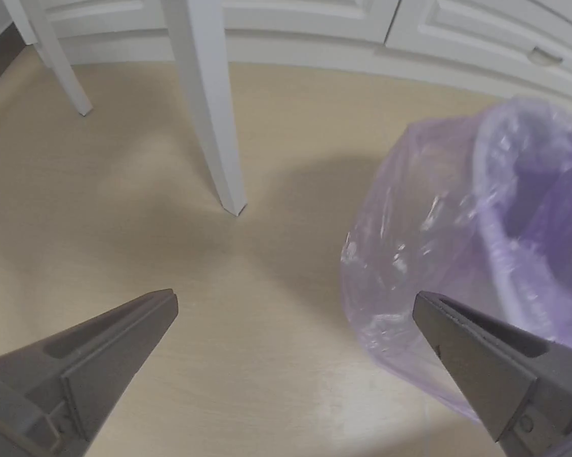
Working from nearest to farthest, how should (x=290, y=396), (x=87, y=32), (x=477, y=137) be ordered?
(x=477, y=137) → (x=290, y=396) → (x=87, y=32)

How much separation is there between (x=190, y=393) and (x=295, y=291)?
17.7 centimetres

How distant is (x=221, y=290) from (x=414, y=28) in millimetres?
533

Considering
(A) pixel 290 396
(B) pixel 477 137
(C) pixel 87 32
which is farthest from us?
(C) pixel 87 32

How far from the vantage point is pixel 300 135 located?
0.413m

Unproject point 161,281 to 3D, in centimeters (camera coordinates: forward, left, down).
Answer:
(32.3, 15.8, 7.2)

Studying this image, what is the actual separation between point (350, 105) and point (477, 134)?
0.351 meters

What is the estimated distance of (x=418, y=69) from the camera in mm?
449

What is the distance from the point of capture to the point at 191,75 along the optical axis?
141 mm

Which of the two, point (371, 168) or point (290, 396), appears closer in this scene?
point (290, 396)

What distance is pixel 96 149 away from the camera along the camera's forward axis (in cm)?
37.7

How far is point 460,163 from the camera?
13.6 centimetres

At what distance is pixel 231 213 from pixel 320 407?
10.55 inches

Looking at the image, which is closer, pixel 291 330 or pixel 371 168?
pixel 291 330

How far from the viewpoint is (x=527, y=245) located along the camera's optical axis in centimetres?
23.0

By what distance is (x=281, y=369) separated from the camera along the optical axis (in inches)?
11.87

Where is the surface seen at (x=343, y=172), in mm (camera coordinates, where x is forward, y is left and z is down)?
(395, -90, -86)

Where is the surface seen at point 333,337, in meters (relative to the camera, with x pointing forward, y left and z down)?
(0.317, -0.056, 0.136)

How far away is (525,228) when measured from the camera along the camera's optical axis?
0.752 feet

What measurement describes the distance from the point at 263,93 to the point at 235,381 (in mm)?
451

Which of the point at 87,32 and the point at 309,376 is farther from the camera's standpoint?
the point at 87,32

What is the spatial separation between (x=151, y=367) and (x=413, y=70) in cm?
68.2

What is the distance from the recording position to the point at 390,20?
34.5 centimetres
